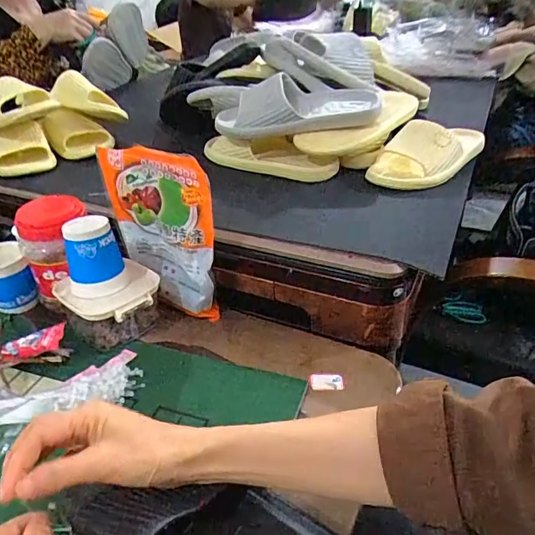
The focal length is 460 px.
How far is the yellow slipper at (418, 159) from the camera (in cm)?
70.4
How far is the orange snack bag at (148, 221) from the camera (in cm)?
57.8
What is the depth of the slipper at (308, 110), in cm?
69.8
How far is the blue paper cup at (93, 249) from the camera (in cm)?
55.2
